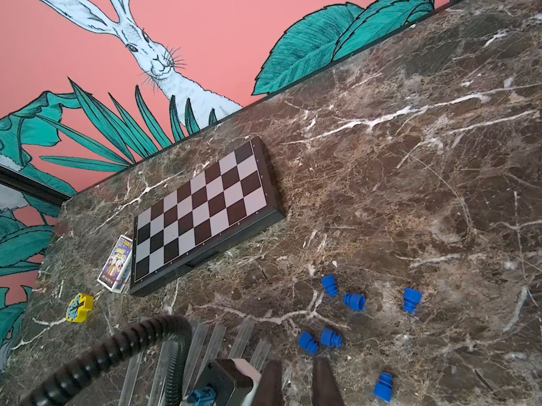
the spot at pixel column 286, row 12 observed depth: 0.450 m
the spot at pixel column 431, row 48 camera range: 0.380 m
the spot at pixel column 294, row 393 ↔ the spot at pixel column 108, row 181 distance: 0.648 m
